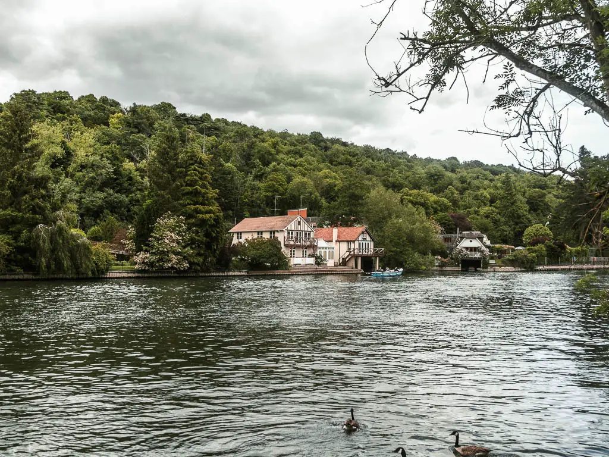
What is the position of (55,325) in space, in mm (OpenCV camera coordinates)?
(-11680, 4563, 22781)

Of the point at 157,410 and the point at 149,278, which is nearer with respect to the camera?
the point at 157,410

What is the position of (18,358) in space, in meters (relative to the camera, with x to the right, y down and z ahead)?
(-9.61, 4.37, 16.33)

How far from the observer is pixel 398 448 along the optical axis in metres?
8.83

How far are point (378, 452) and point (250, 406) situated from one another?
146 inches

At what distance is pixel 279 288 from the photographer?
45.6m

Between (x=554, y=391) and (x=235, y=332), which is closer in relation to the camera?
(x=554, y=391)

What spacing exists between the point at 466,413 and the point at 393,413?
1.71 meters

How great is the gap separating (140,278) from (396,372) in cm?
4521

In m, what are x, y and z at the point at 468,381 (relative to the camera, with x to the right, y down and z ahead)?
(4.79, 4.48, 14.19)

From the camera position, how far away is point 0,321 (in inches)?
917

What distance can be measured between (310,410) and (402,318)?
1703 centimetres

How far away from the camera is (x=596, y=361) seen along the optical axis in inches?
666

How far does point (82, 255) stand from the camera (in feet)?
153

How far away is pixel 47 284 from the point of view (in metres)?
43.5

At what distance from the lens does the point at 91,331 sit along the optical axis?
853 inches

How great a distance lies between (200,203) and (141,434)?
183 ft

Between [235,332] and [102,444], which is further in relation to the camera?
[235,332]

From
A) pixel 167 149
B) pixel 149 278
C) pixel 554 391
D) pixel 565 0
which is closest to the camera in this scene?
pixel 565 0

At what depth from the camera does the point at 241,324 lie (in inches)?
958

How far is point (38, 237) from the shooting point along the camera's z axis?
44.9 meters

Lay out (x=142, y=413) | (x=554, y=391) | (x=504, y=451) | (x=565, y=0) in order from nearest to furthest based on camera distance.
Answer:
(x=565, y=0)
(x=504, y=451)
(x=142, y=413)
(x=554, y=391)

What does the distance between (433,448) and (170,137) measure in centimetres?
6584
